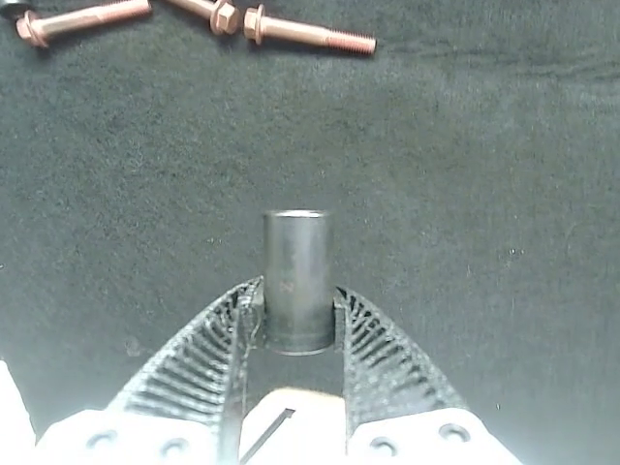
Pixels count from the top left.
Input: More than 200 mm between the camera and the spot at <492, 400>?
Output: yes
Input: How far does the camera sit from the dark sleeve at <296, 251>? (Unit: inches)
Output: 4.5 in
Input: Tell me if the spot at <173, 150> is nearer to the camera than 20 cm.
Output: no
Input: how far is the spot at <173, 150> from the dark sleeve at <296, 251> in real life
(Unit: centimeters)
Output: 17.5 cm
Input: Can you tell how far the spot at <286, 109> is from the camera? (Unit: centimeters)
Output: 25.8 cm
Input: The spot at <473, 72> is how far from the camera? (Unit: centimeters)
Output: 25.5 cm
